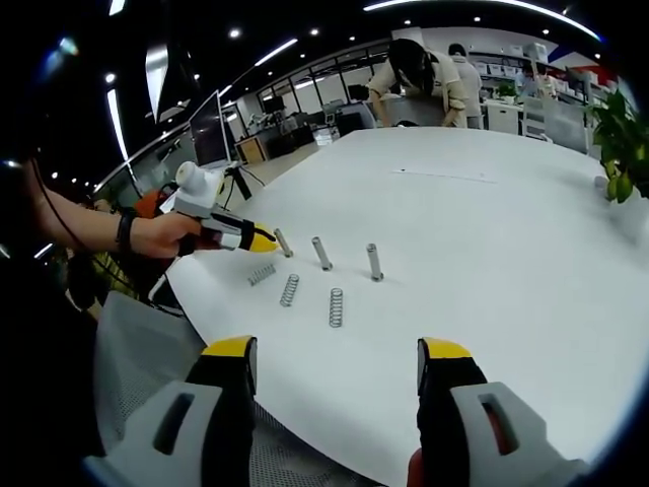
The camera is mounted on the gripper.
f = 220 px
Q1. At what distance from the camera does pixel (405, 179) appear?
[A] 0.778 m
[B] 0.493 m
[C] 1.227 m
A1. B

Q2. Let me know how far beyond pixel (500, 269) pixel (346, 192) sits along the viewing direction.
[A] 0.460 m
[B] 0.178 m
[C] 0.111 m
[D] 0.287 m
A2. D

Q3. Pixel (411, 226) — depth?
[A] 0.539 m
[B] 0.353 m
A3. B

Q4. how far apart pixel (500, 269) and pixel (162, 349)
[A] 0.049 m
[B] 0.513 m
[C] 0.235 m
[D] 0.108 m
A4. B

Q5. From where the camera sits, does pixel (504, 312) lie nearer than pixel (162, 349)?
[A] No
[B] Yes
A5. B

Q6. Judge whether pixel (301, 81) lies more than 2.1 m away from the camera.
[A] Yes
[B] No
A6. A

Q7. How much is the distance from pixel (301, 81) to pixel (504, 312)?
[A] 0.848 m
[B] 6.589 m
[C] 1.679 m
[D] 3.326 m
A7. B

